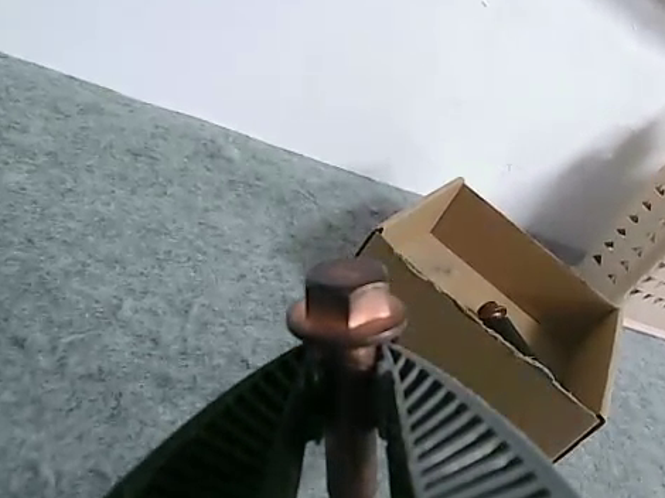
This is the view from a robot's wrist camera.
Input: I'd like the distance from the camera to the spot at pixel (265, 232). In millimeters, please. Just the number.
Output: 371
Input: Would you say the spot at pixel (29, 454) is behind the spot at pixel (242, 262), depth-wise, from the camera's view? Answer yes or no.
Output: no
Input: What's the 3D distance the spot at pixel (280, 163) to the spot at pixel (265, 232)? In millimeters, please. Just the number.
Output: 82
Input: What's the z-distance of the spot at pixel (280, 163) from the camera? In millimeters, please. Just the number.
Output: 437
